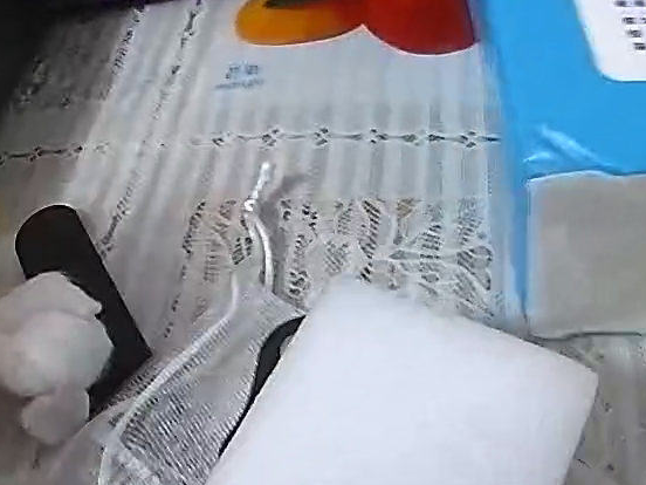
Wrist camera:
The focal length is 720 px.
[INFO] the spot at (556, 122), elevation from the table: 0.05 m
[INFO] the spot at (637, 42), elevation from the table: 0.06 m
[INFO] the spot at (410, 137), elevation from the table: 0.00 m
